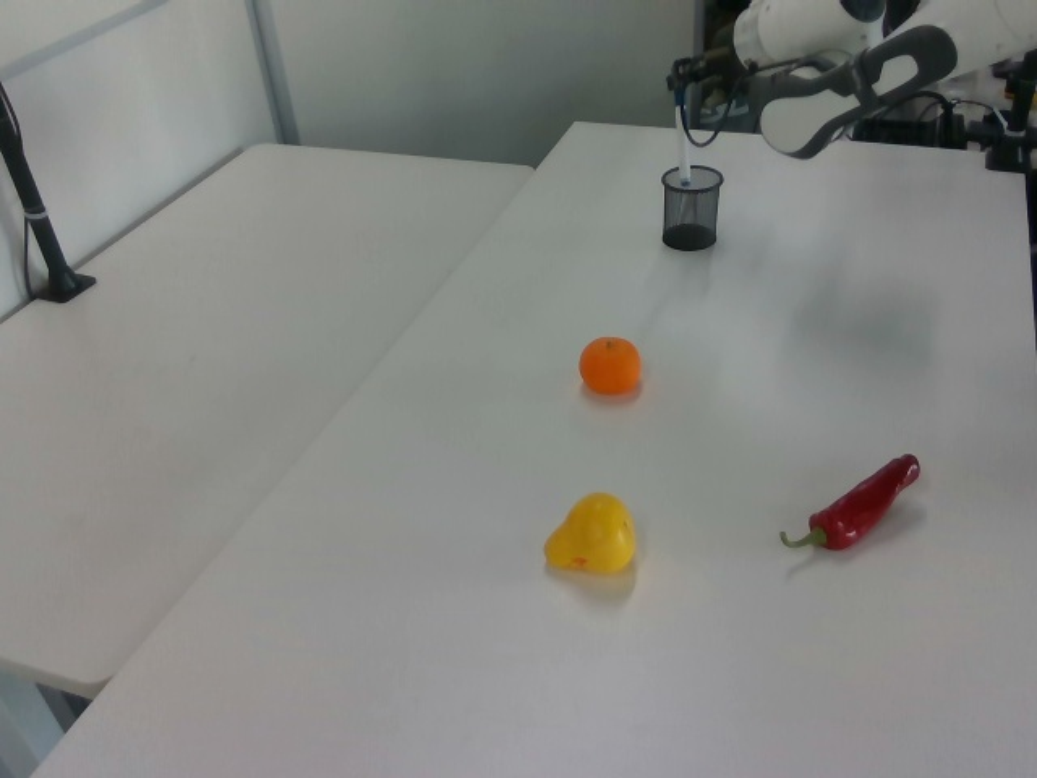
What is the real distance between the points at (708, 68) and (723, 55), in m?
0.037
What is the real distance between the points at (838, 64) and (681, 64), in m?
0.239
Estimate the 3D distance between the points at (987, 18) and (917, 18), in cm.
6.9
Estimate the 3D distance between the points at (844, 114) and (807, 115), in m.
0.044
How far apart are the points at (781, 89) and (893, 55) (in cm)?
14.5
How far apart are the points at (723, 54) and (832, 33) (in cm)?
17.7
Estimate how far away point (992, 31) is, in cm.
96.8
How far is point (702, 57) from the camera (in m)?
1.318
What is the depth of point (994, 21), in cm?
96.0
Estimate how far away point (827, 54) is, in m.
1.173
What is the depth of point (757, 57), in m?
1.233
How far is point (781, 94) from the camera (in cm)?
114.2
